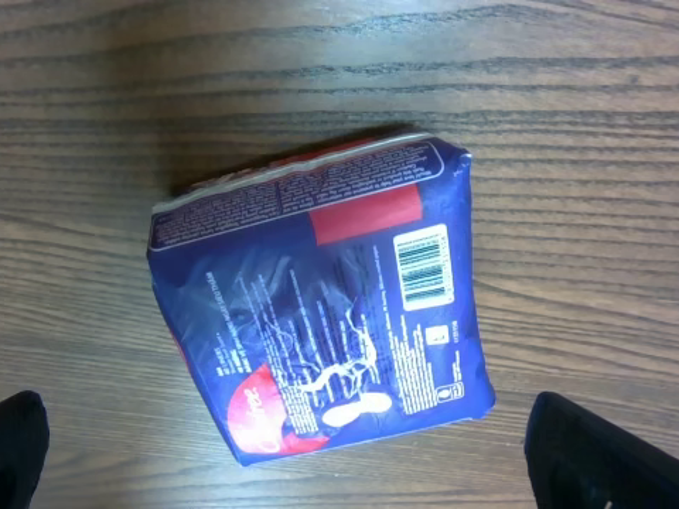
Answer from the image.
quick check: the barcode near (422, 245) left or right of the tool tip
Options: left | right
right
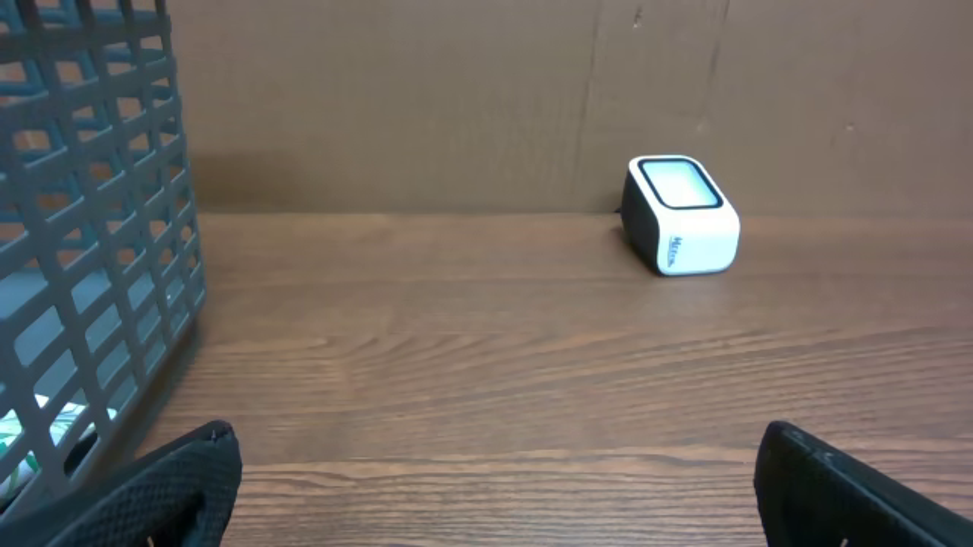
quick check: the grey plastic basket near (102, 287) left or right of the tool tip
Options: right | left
left
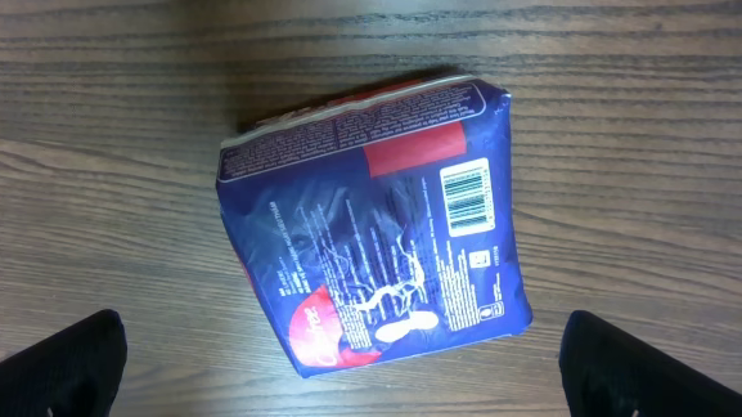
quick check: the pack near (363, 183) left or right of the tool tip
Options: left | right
right
